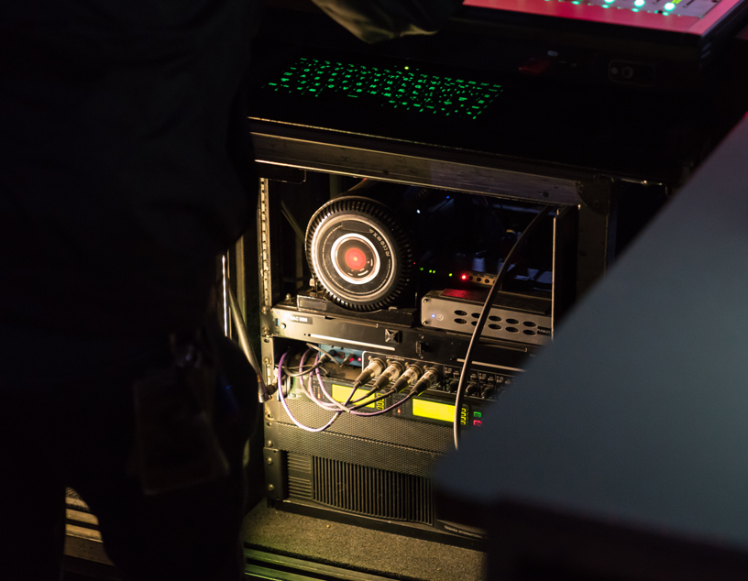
Operator: Is the green backlit keyboard at (x=388, y=86) located more distant from the camera compared to the purple cable at (x=285, y=404)? (yes/no)
Robot: no
Operator: What distance separates the circular device with red light at (x=359, y=253) from the camera? Give it in feet.
Robot: The z-distance from the camera to the circular device with red light at (x=359, y=253) is 7.1 feet.
Operator: Find the depth of the black cable at (x=486, y=316). Give it in feet.
Robot: Judging by eye, the black cable at (x=486, y=316) is 6.8 feet from the camera.
Operator: Is the surface at (x=522, y=274) at less than 4.6 feet from the camera? (yes/no)
Robot: no
